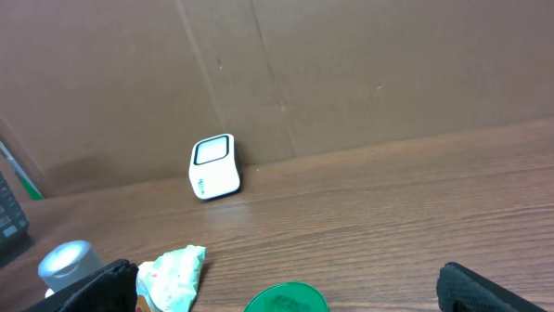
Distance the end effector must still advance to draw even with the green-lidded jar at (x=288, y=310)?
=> 7.7 centimetres.
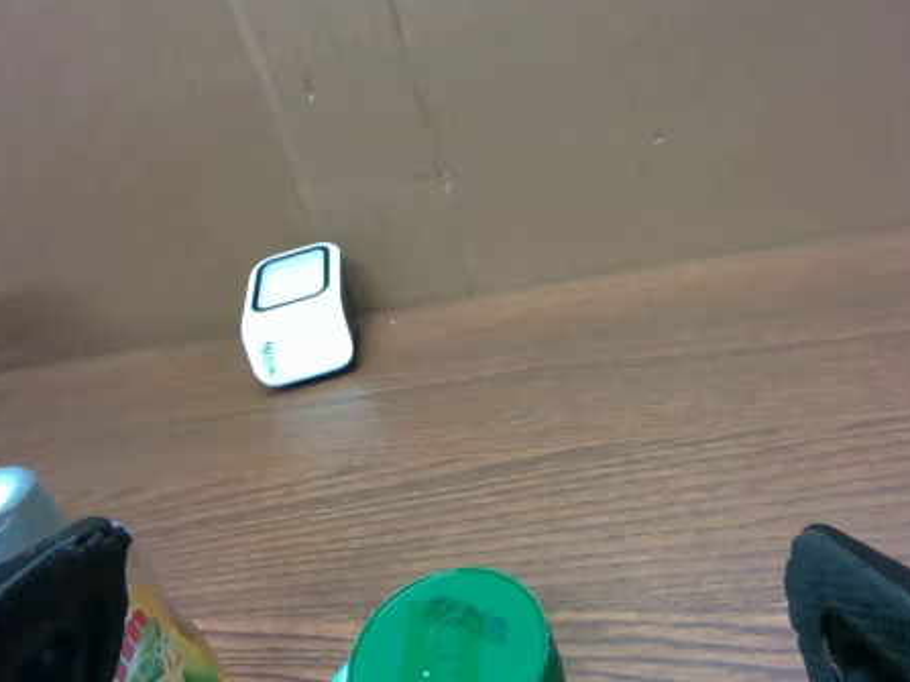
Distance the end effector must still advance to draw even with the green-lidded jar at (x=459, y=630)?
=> 7.7 centimetres.
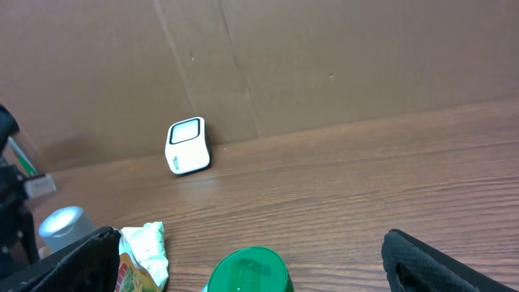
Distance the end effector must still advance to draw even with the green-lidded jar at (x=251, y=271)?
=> 7.7 centimetres.
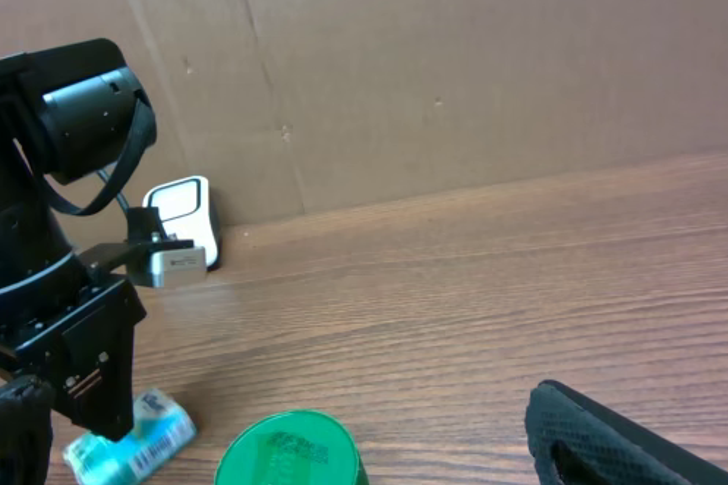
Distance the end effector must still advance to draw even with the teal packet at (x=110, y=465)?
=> 13.4 centimetres.
